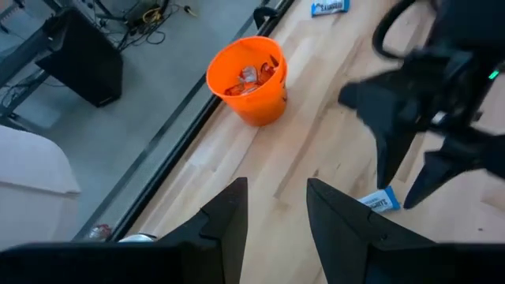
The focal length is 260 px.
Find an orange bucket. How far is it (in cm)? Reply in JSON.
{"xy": [258, 106], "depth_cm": 45.7}
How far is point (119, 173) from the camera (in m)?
1.822
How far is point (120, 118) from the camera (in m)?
2.112
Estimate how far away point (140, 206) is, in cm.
51.7
